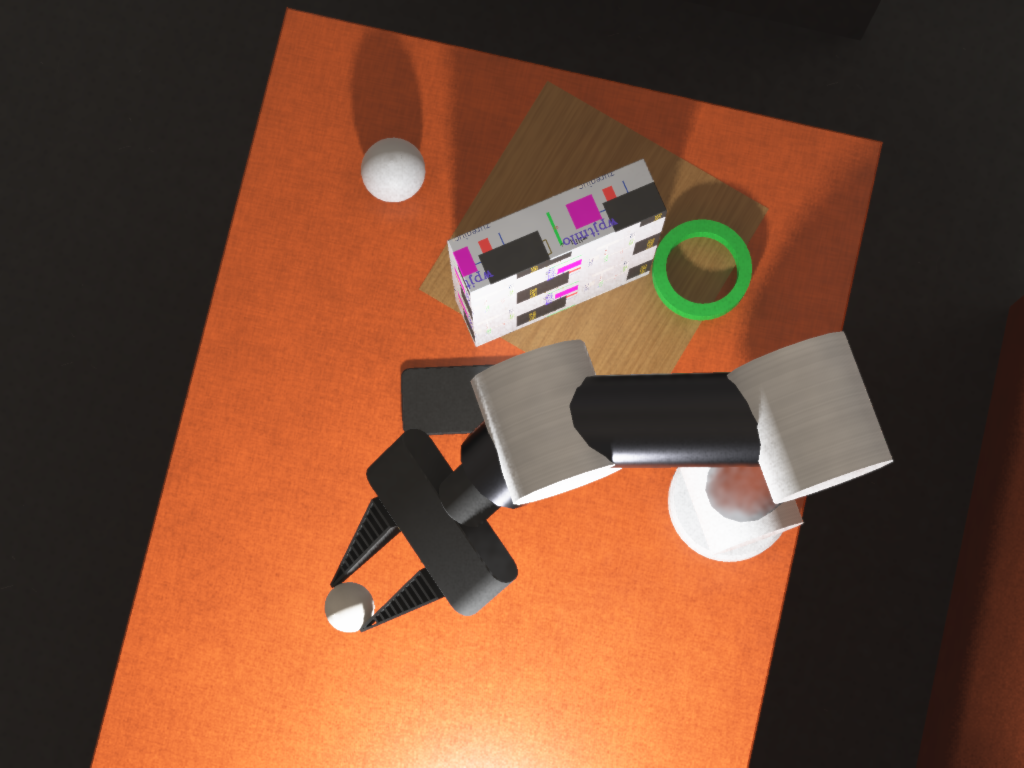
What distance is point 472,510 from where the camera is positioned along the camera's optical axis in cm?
178.5

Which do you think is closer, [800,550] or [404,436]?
[404,436]

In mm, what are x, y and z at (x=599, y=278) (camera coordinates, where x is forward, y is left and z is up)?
(2224, -88, 106)

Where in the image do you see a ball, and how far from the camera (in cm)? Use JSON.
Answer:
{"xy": [393, 169], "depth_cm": 227.0}

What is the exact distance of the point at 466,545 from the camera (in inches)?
70.77

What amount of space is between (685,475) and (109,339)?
108.5 centimetres

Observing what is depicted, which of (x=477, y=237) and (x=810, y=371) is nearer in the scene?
(x=810, y=371)

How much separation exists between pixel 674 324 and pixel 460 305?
0.744 ft

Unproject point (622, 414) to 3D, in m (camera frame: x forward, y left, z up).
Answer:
(1.686, -0.084, -0.023)

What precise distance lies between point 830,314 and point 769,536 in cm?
26.4

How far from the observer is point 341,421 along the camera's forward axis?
229.7 centimetres

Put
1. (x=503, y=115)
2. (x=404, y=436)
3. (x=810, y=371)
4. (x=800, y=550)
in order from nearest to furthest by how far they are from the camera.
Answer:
(x=810, y=371) → (x=404, y=436) → (x=503, y=115) → (x=800, y=550)

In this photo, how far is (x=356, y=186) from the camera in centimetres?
233.5

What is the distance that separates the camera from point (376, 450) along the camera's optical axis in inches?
90.25

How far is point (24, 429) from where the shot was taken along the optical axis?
2.954 metres

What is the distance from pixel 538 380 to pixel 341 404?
62.9 cm

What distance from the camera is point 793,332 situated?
2311 mm

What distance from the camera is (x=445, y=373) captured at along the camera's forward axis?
229.6cm
